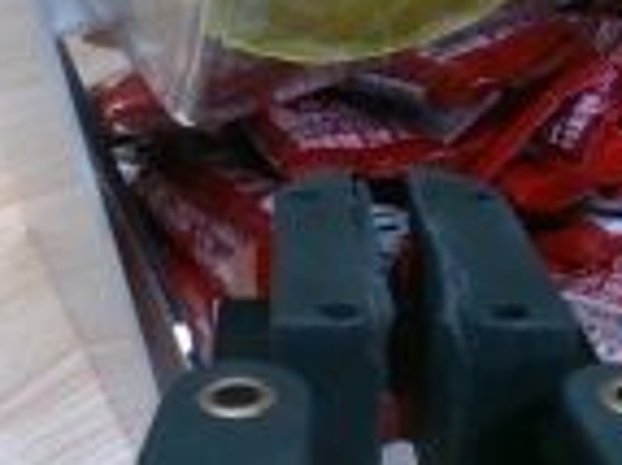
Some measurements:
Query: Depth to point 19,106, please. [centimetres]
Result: 19.8 centimetres
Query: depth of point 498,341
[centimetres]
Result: 7.8 centimetres
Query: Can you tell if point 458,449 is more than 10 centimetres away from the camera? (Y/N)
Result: N
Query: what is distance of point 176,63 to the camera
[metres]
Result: 0.116 metres
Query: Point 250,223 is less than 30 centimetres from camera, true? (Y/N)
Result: Y
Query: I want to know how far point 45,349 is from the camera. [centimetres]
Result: 25.4 centimetres
